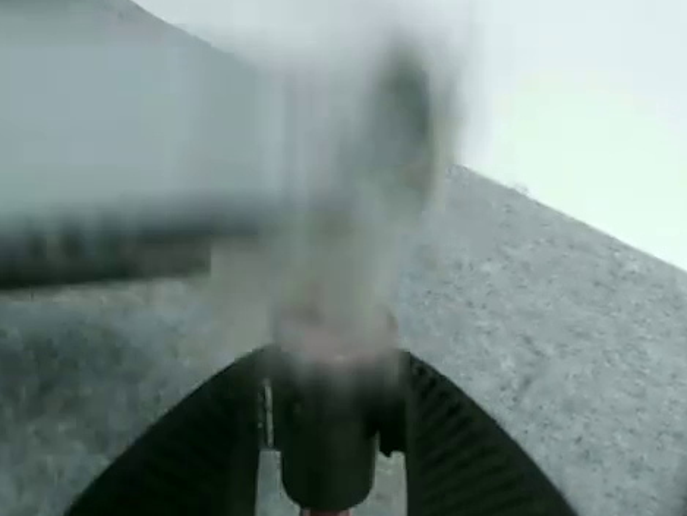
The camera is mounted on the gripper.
point (258, 337) / the black sleeve @ (327, 462) distance = 187 mm
depth reading for the black sleeve @ (327, 462) = 122 mm
point (437, 315) depth from viewpoint = 345 mm
